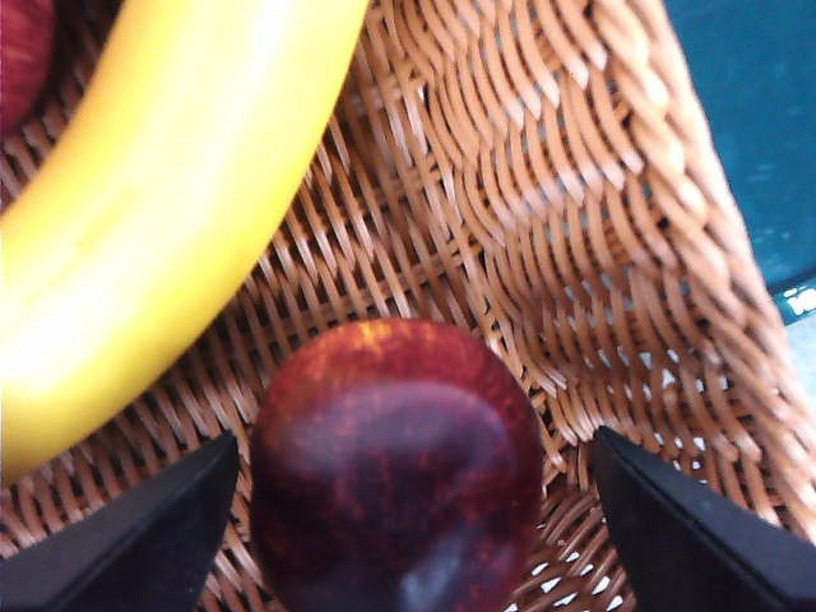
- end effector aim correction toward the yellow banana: Left: 4.7 cm; up: 4.8 cm
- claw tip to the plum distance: 3.1 cm
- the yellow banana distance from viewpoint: 10.1 cm
